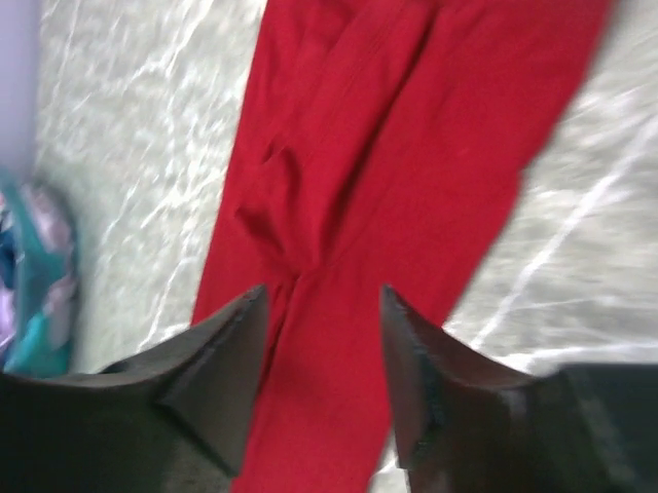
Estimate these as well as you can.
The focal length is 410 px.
- Now determine: pixel 424,82 or pixel 1,343, which is farther from the camera?
- It's pixel 1,343.
- distance camera pixel 364,312
In m, please.
- That's 0.316 meters.
- How far off is pixel 488,27 from whoever took this picture in m?
- The depth is 0.242 meters.
- Please tell me the depth of pixel 404,172 as seen from the camera. In m, please.
- I'd say 0.285 meters.
- In this photo, does pixel 415,223 lie less than 0.63 meters from the point the shot was taken from? Answer yes or no.
- yes
- From where this photo was taken, how far away is pixel 489,127 in m?
- Approximately 0.250 meters.
